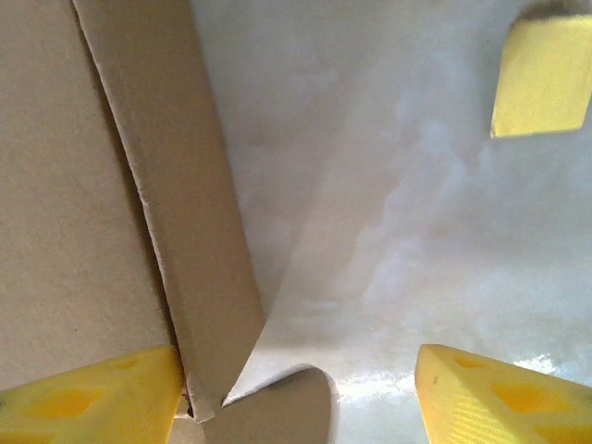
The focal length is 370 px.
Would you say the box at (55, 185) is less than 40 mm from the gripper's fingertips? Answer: no
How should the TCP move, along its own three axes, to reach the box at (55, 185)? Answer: 59 mm left, 43 mm up, 15 mm forward
